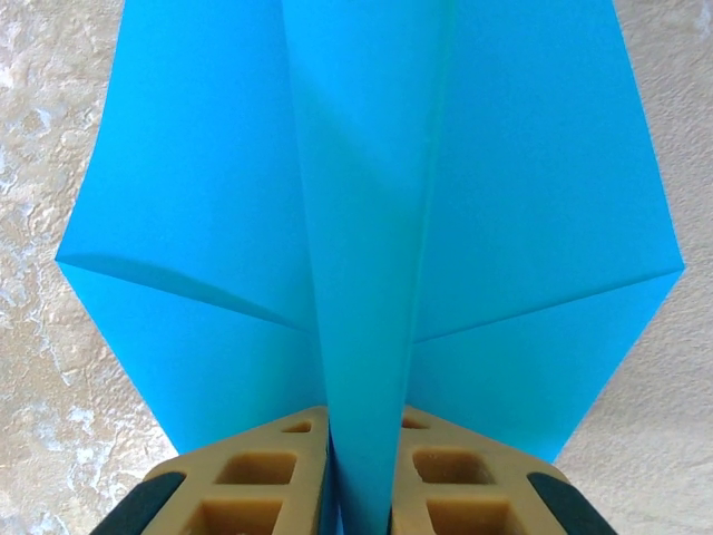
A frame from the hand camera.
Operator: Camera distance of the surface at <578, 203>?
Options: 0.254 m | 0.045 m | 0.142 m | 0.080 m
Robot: 0.080 m
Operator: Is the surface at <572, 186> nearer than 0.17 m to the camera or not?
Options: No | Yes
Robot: Yes
